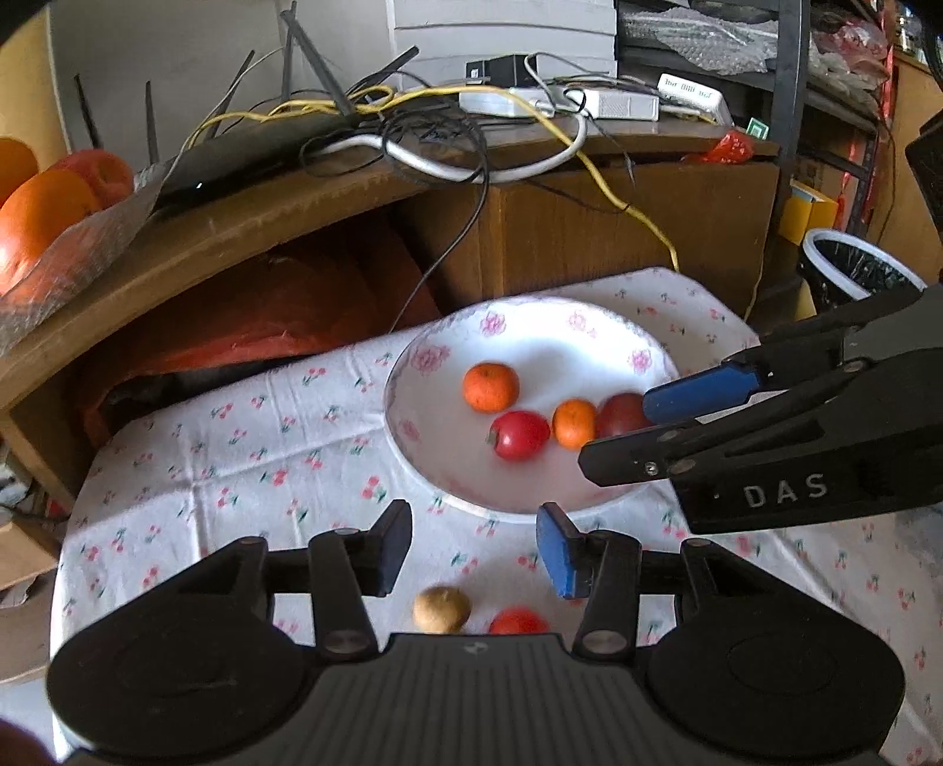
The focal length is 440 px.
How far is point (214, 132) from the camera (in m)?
0.36
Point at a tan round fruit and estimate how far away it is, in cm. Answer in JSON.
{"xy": [442, 608], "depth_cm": 18.0}
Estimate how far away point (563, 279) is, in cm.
37.4
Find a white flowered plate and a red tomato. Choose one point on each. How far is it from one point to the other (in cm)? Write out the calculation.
White flowered plate: pixel (447, 348), depth ≈ 30.6 cm
Red tomato: pixel (520, 435), depth ≈ 23.9 cm
Difference across the image ≈ 7.2 cm
Depth difference = 30.6 - 23.9 = 6.7 cm
Total distance = sqrt(difference across the image^2 + depth difference^2) = sqrt(7.2^2 + 6.7^2) = 9.8 cm
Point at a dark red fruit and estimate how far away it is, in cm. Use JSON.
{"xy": [619, 413], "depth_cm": 21.3}
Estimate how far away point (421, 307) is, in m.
0.42
